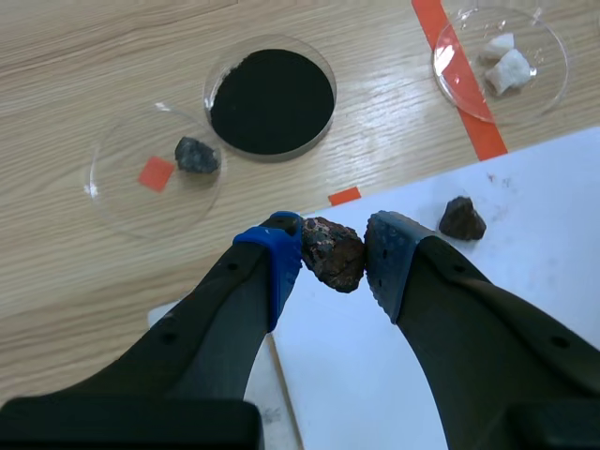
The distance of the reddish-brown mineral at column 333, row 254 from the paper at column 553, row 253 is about 16.6cm.
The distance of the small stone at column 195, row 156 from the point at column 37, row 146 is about 12.6cm.
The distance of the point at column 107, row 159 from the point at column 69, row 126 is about 4.1cm.
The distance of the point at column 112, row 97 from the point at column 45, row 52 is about 7.0cm.
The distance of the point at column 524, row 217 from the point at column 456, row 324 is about 17.2cm.
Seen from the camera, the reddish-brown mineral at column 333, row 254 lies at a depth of 14.3cm.
